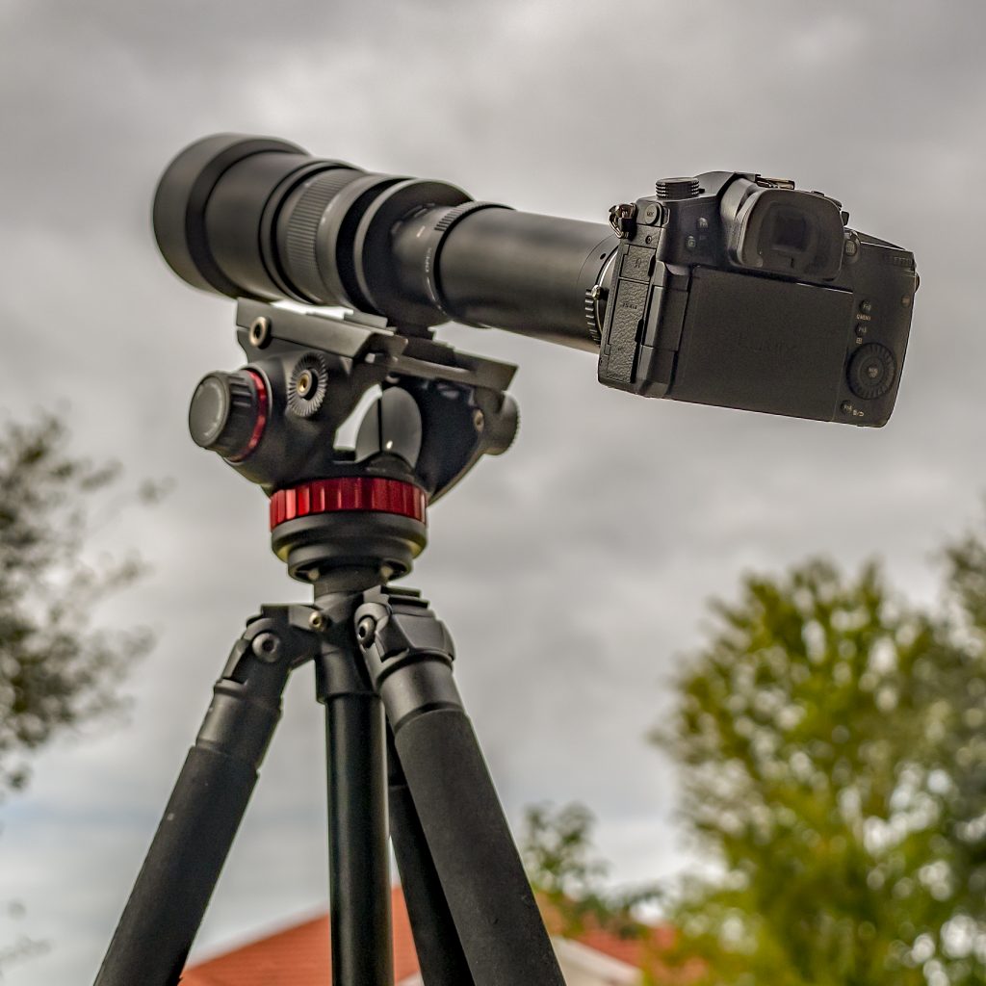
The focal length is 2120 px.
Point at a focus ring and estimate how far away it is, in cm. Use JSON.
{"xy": [310, 230], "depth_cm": 113.1}
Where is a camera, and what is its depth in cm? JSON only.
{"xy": [568, 282], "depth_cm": 99.5}
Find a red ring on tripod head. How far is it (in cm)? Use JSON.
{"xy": [347, 498], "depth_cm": 106.9}
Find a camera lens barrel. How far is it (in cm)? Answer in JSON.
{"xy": [370, 241], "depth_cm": 110.4}
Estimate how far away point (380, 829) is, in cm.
104.6
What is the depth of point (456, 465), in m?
1.124
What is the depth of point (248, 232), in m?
1.179
